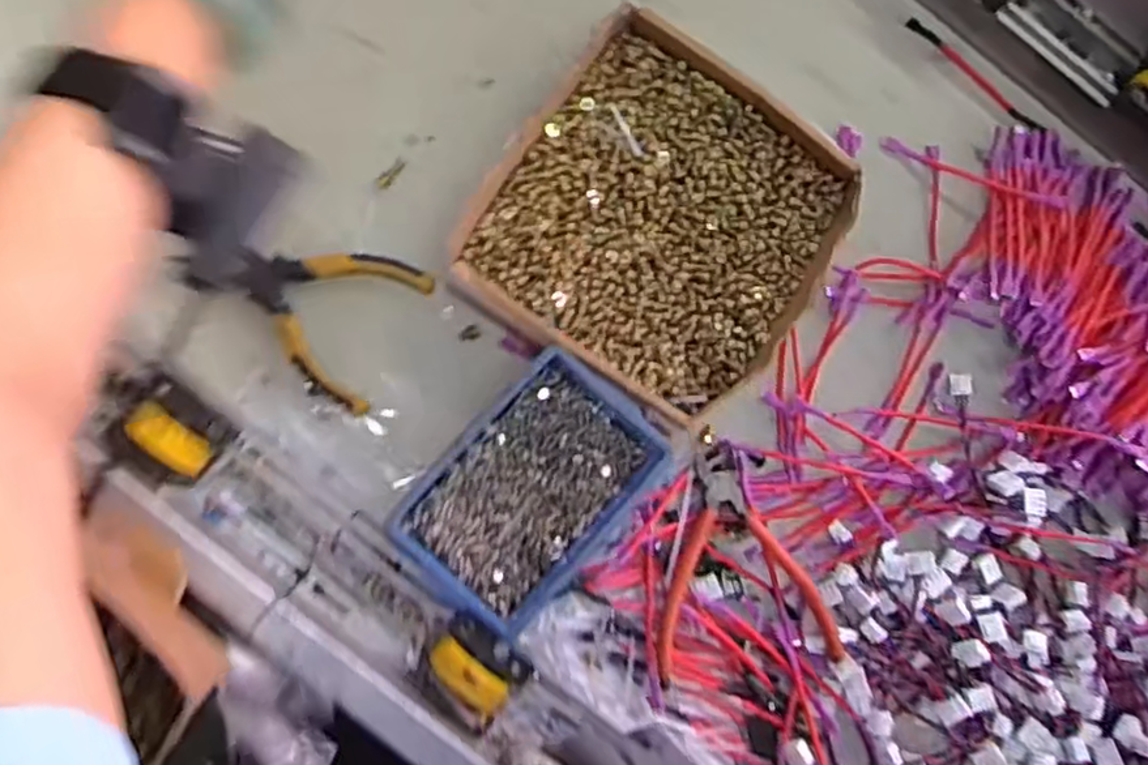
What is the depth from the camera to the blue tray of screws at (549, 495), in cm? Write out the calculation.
Edge pixels: (629, 396), (436, 595)
Real size across the view ≈ 16.4 cm
Apparent size = √((629 - 436)² + (595 - 396)²) = 277 px
Focal length ≈ 900 px
Distance = focal length × real size / apparent size = 900 × 16.4 / 277 = 53.3 cm
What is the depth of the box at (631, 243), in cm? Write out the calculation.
Edge pixels: (732, 67), (535, 342)
Real size across the view ≈ 21.1 cm
Apparent size = √((732 - 535)² + (342 - 67)²) = 338 px
Distance = focal length × real size / apparent size = 900 × 21.1 / 338 = 56.2 cm
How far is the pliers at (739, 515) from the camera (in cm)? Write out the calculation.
Edge pixels: (712, 445), (840, 661)
Real size across the view ≈ 15.6 cm
Apparent size = √((840 - 712)² + (661 - 445)²) = 251 px
Distance = focal length × real size / apparent size = 900 × 15.6 / 251 = 55.9 cm
